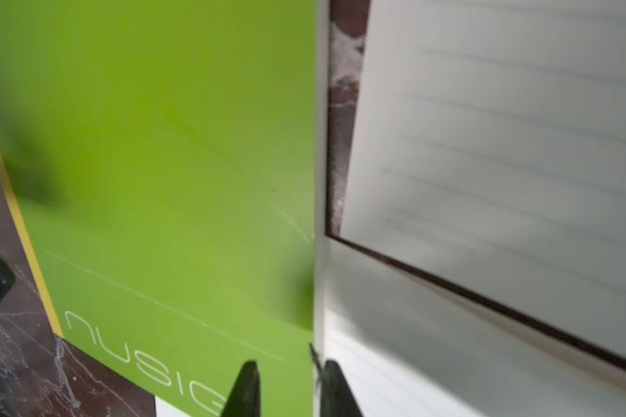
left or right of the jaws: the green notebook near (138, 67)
Left.

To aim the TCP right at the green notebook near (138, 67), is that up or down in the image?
Up.

